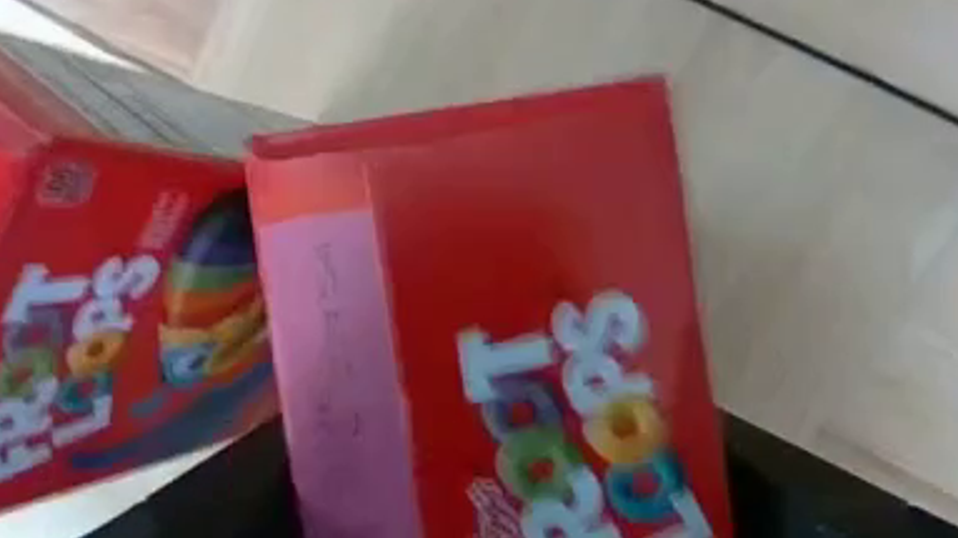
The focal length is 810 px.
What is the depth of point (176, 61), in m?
0.30
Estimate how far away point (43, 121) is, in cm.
10.7
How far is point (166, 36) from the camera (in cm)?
30.6
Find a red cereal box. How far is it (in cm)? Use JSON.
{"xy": [473, 241], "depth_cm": 7.3}
